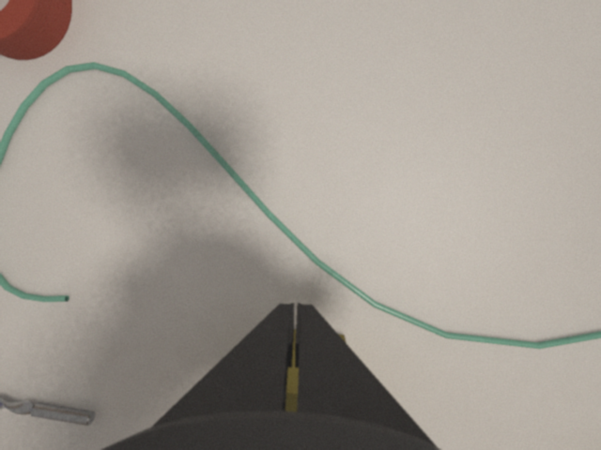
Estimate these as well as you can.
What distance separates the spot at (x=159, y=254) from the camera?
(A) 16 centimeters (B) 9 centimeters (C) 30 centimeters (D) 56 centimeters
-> (A)
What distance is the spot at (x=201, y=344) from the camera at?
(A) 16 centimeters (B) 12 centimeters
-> (A)
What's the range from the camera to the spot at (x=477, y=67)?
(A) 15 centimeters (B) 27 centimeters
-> (A)
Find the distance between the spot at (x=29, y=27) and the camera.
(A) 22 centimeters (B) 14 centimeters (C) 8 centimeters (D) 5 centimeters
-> (B)
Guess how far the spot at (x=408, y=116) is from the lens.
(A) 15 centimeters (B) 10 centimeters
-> (A)
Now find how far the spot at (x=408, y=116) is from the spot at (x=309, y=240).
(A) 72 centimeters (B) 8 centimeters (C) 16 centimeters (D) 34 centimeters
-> (B)
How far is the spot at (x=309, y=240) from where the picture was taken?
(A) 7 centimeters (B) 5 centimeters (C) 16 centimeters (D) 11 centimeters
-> (C)
